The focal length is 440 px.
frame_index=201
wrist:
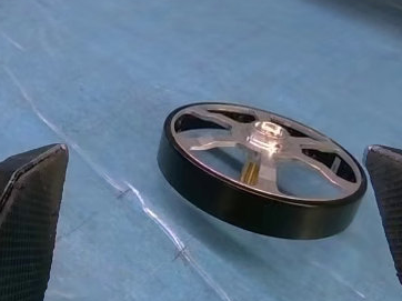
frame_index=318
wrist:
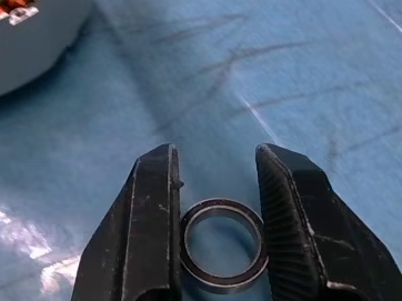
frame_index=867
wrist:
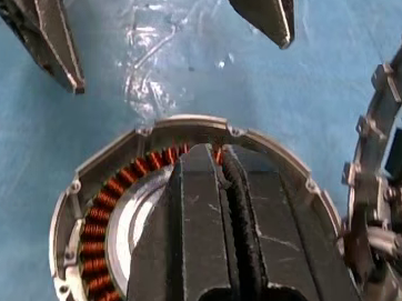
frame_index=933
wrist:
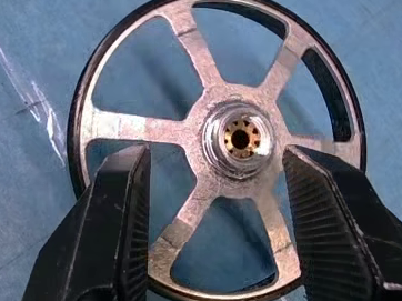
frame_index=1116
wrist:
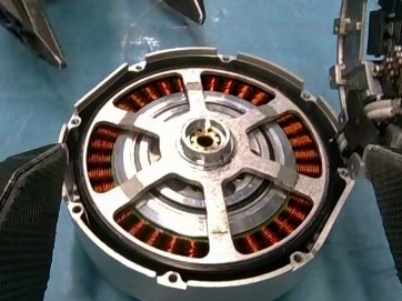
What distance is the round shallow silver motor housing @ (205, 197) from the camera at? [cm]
13.1 centimeters.

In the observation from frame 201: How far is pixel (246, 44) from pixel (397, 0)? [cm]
20.1 centimeters.

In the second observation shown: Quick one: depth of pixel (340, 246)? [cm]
6.9 centimeters.

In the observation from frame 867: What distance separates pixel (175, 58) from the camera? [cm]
24.7 centimeters.

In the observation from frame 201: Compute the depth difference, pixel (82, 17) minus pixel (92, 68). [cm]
4.0 centimeters.

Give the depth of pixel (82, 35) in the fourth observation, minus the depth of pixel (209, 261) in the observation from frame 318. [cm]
3.7 centimeters.

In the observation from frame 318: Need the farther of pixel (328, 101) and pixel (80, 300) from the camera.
Pixel (328, 101).

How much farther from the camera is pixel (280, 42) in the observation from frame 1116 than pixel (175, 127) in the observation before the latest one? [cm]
14.2 centimeters.

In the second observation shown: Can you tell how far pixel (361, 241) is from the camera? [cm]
7.1 centimeters.

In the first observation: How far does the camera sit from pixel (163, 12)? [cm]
31.6 centimeters.

